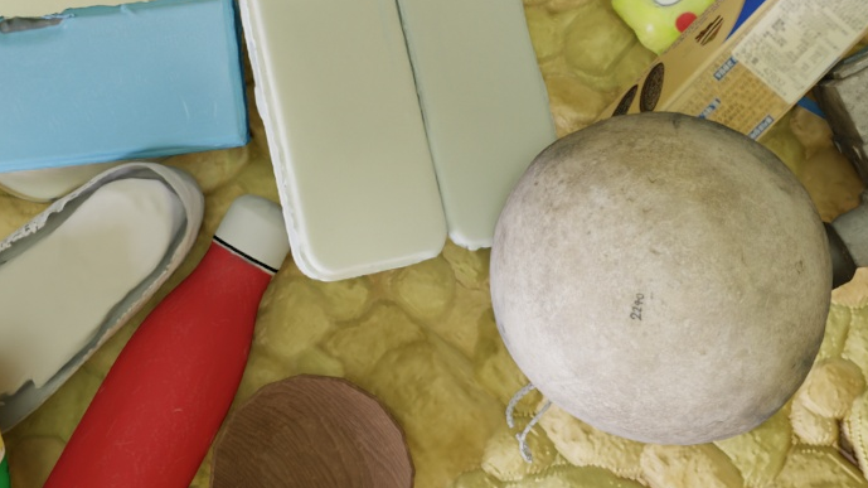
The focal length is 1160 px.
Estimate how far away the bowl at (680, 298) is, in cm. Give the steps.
Edge pixels: (488, 279), (832, 279)
Real size ≈ 17.5 cm
Size in pixels = 832 - 488 = 344 px
Distance from the camera = focal length · real size / size in pixels = 1160 · 17.5 / 344 = 59.0 cm
